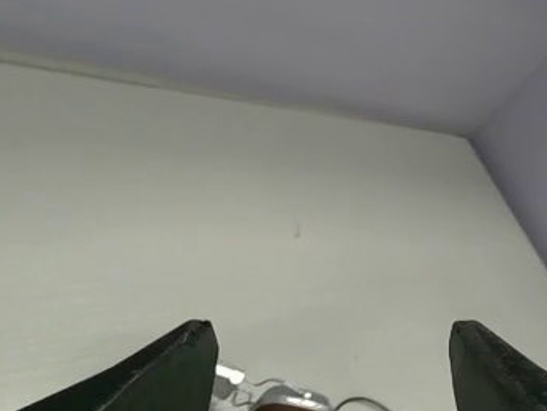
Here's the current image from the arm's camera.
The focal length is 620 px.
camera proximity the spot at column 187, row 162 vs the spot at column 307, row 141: the spot at column 187, row 162
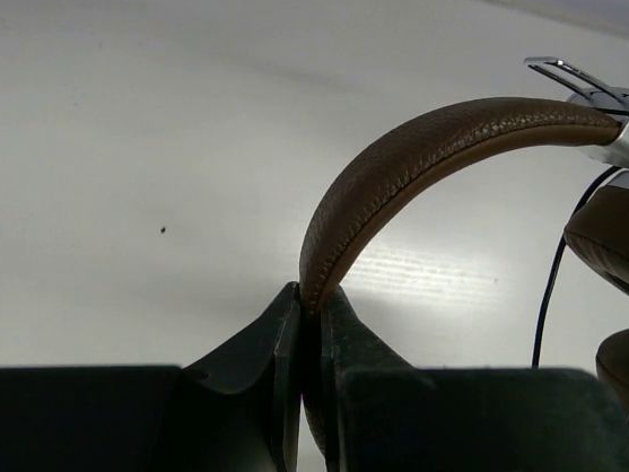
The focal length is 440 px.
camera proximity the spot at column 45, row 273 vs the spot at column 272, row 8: the spot at column 45, row 273
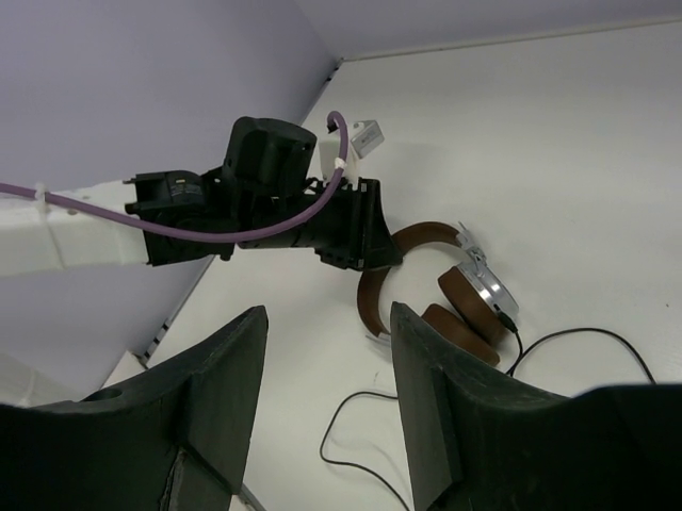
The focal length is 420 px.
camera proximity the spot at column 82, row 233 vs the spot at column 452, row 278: the spot at column 82, row 233
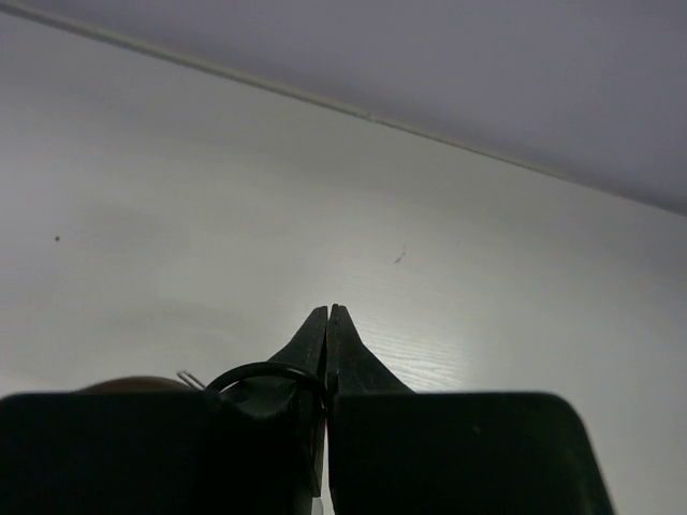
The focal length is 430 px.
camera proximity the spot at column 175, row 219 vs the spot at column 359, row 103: the spot at column 175, row 219
